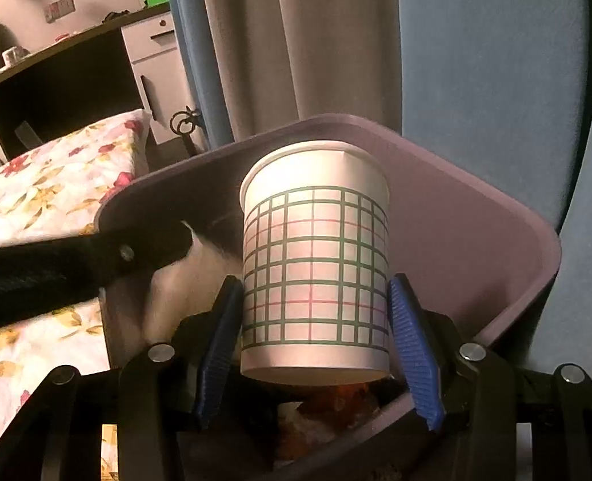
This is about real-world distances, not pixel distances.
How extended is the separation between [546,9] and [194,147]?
1.181 m

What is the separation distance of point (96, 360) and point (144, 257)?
0.366ft

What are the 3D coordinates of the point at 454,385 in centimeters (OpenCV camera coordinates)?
(3.6, 3.5, 7.1)

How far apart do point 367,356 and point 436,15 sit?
7.35 inches

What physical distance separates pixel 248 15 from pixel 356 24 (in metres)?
0.147

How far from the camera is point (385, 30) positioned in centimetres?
23.0

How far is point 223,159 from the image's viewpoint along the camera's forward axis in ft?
0.904

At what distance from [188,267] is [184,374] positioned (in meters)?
0.109

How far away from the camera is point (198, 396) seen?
2.80 inches

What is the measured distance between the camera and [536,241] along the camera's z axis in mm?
164

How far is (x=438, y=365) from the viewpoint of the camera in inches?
2.91

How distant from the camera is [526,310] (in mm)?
135

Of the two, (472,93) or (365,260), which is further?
(472,93)

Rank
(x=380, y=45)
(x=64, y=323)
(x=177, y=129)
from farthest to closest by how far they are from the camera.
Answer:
(x=177, y=129) → (x=380, y=45) → (x=64, y=323)

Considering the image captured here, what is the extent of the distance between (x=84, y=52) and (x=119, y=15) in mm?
463

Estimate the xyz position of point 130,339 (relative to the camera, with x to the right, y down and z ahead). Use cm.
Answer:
(-8.4, 5.2, 16.1)

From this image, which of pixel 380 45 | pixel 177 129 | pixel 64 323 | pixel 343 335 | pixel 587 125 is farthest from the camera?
pixel 177 129

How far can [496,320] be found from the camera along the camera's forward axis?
5.27 inches

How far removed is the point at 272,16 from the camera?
299mm

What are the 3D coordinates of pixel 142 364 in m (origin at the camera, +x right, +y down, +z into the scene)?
(-0.036, 0.030, 0.075)

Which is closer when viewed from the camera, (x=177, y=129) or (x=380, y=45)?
(x=380, y=45)

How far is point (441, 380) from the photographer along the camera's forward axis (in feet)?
0.234

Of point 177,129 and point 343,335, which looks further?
point 177,129
